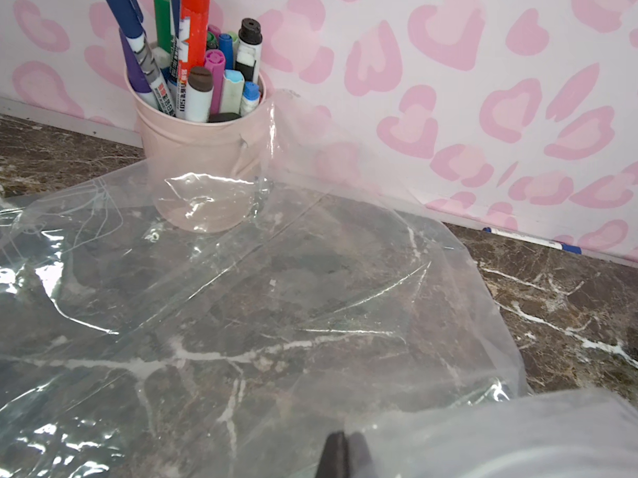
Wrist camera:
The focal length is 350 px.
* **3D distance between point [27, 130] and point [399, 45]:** 35 centimeters
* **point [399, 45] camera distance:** 31 centimeters
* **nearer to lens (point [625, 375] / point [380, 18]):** point [380, 18]
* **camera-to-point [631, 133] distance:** 35 centimeters
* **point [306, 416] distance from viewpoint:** 26 centimeters
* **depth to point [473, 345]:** 33 centimeters
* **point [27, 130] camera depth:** 36 centimeters
